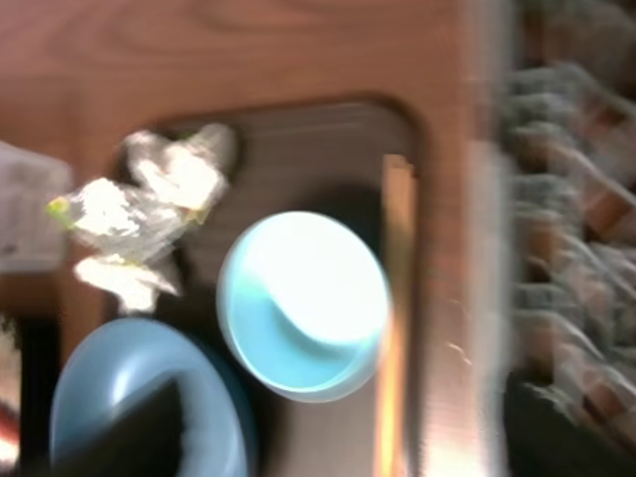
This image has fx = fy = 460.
Query: Quick one: depth of the spot at (421, 188)? Use mm. A rough figure will do.
Result: Its depth is about 322 mm.
Query: Compared with the spot at (405, 30), is the spot at (42, 324) farther from the camera? Answer yes or no.
Result: yes
Query: Roughly how far is the spot at (302, 55) from the spot at (570, 441) in the actual scene? Use mm. A rough figure will do.
Result: Just about 360 mm.
